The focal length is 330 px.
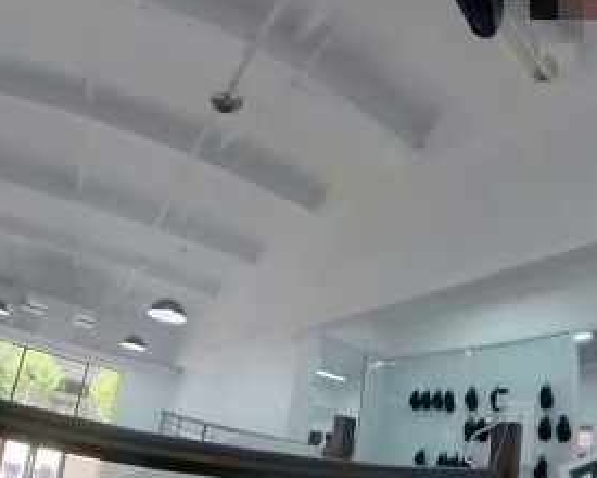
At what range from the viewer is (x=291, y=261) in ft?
14.047

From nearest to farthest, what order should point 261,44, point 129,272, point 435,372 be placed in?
1. point 261,44
2. point 435,372
3. point 129,272

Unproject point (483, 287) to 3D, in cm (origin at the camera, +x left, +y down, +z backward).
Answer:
(-131.7, 28.5, -229.4)

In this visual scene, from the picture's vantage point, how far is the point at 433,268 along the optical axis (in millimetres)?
2506

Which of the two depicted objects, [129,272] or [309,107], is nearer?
[309,107]

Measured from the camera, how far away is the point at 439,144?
295.2 cm

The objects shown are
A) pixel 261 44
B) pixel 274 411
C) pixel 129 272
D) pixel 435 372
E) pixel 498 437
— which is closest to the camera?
pixel 498 437

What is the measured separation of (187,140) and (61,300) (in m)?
3.986

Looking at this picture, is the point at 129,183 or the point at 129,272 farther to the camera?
the point at 129,272

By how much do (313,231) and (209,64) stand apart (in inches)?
86.03

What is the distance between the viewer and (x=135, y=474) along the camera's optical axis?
1495 millimetres

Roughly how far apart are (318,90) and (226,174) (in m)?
1.473

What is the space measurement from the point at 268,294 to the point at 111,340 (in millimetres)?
3134

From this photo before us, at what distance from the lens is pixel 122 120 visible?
3.084 metres

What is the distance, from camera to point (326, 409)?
4059 millimetres

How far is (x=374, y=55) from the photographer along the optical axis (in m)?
2.624

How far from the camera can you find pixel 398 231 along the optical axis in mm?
2968

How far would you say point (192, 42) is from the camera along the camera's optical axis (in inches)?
96.11

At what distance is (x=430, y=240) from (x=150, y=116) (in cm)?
289.9

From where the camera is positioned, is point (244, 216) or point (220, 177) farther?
point (244, 216)

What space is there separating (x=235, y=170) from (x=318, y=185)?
99.8cm

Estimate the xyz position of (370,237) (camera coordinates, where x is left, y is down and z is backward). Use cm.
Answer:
(-67.7, -2.0, -323.7)

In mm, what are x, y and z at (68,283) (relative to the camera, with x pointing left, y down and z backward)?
(4125, 622, -4943)
